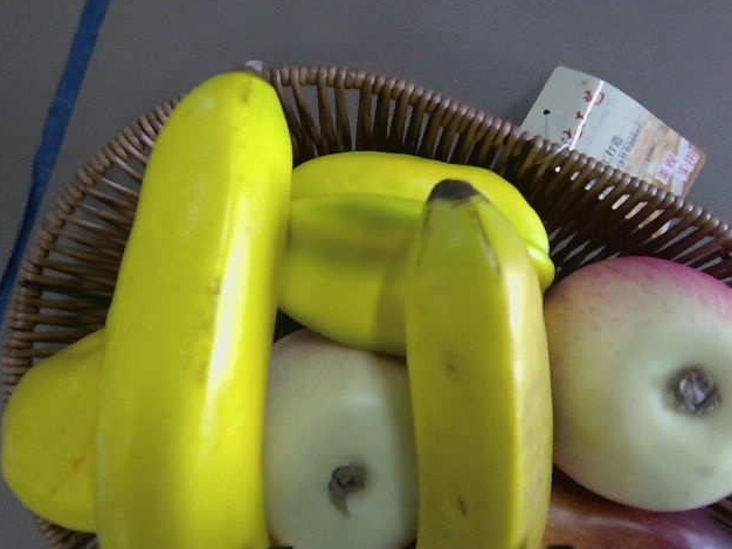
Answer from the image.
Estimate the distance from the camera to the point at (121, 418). about 13.0cm
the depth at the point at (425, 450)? about 14.1cm
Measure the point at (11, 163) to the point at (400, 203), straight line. about 18.7cm
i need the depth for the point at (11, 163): about 23.9cm
